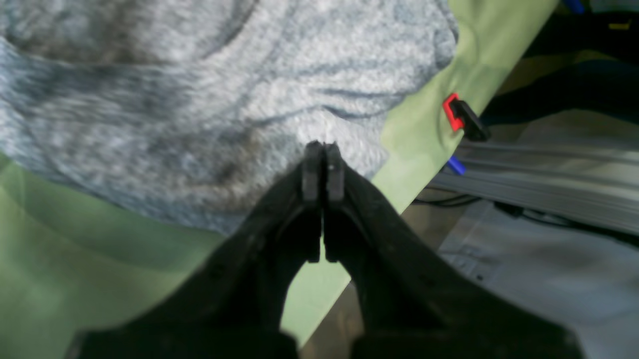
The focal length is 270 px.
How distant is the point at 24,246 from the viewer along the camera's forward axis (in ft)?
0.42

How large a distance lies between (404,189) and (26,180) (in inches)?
9.40

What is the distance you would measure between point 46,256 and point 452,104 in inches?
11.90

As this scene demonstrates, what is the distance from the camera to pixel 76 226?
136mm

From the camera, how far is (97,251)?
142mm

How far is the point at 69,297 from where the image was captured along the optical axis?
141 mm

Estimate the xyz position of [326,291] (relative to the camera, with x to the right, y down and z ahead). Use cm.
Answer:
(0.2, 9.3, 22.9)

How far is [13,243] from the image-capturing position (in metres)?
0.13

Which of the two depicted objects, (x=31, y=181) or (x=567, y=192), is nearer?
(x=31, y=181)

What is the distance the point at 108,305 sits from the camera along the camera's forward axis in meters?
0.15

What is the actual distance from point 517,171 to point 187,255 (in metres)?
0.38

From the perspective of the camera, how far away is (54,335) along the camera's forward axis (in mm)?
141

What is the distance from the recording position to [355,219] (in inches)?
3.11

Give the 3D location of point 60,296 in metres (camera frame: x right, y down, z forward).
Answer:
(-0.138, 0.060, 0.139)

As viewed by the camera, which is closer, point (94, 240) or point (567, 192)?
point (94, 240)

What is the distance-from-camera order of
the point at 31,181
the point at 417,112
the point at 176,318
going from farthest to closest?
the point at 417,112
the point at 31,181
the point at 176,318

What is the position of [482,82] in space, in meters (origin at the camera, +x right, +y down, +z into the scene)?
(0.162, -0.103, 0.276)

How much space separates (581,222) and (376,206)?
0.39m

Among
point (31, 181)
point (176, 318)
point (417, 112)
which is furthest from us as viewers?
point (417, 112)

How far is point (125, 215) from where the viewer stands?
5.71 inches

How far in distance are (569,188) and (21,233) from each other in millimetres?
472

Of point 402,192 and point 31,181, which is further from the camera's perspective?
point 402,192

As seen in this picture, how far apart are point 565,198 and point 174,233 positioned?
0.41 m
